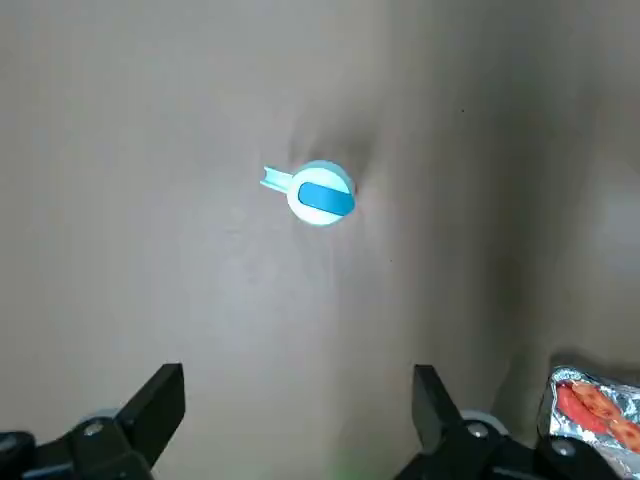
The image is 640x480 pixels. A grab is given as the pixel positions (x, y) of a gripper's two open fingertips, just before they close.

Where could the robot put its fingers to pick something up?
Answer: [[285, 170], [360, 213]]

